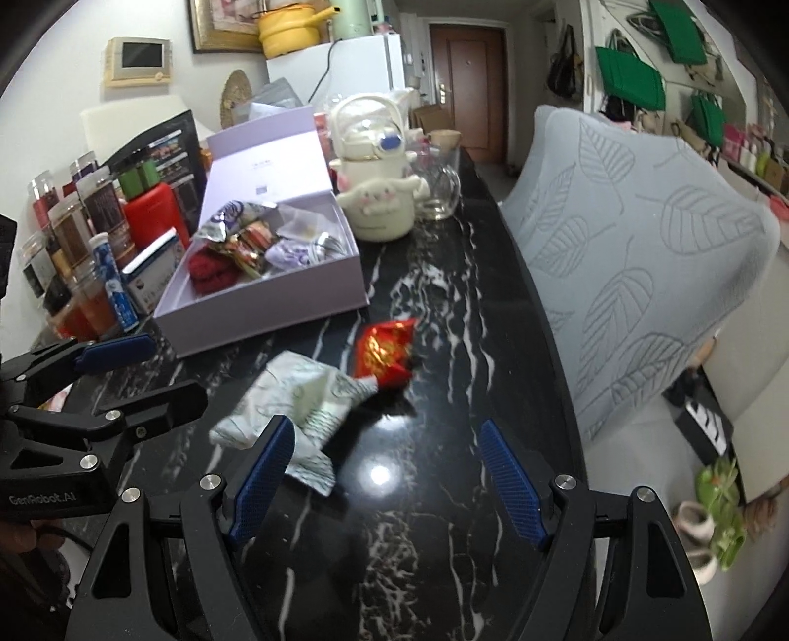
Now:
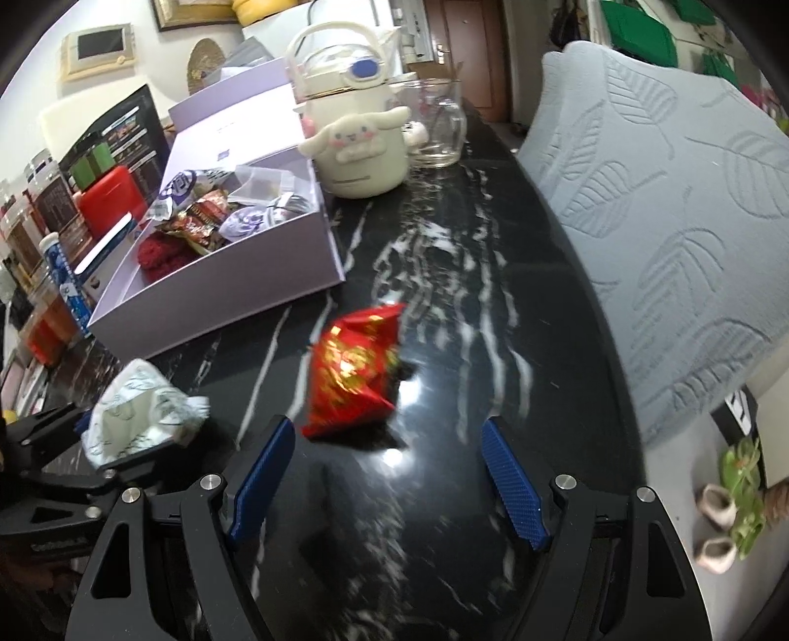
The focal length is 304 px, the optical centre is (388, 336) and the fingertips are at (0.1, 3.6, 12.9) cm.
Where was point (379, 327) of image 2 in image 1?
[400, 332]
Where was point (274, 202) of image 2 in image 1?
[315, 240]
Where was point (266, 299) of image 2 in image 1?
[311, 312]
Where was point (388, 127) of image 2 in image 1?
[403, 190]
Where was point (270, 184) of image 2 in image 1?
[309, 224]
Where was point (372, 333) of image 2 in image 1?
[396, 334]
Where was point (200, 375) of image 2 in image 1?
[258, 363]
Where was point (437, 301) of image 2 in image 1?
[434, 320]
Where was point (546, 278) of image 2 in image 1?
[513, 314]
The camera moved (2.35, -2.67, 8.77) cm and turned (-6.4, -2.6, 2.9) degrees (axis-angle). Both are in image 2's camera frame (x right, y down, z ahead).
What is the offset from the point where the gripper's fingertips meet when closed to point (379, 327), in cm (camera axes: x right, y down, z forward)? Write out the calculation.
Same point in image 1: (400, 332)
Lens distortion: small
Without the rotation = (400, 332) rotated by (6.4, 2.6, -2.9) degrees = (413, 297)
Disparity in x = 413 - 379 = 34 px
Pixels from centre = 413 - 388 = 25 px
Depth = (focal length × move right - pixels from centre × move ahead) / disparity = (304 × 2.35 - 25 × 8.77) / 34 = (714.4 - 219.25) / 34 = 495.15 / 34 = 14.6 cm
Right of the camera = (x - centre x) × depth / focal length = (379 - 388) × 14.6 / 304 = -0.4 cm
Down from the camera = (y - centre y) × depth / focal length = (327 - 336) × 14.6 / 304 = -0.4 cm
Offset = (right, down, depth) - fingertips = (-0.4, -0.4, 14.6) - (0.1, 3.6, 12.9) = (-0.5, -4.0, 1.7) cm
Between the fingers? no
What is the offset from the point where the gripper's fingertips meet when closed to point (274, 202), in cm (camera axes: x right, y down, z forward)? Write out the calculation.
Same point in image 1: (315, 240)
Lens distortion: too large to triangulate
Depth by eye ≈ 23.6 cm
Right of the camera ≈ -10.0 cm
Down from the camera ≈ -11.8 cm
Offset = (right, down, depth) - fingertips = (-10.0, -11.8, 23.6) - (0.1, 3.6, 12.9) = (-10.1, -15.4, 10.7) cm
Between the fingers? no
